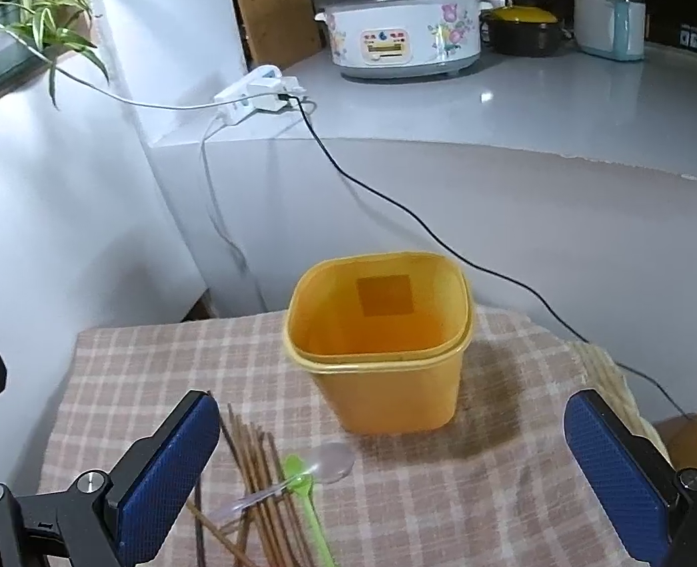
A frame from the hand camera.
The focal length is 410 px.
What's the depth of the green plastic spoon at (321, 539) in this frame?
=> Approximately 30.8cm
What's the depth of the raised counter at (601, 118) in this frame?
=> Approximately 41.3cm
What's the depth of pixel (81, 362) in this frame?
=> Approximately 51.9cm
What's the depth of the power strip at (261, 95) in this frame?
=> Approximately 55.3cm
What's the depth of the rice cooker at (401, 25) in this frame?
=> Approximately 51.1cm
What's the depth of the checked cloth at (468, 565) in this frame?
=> Approximately 26.9cm
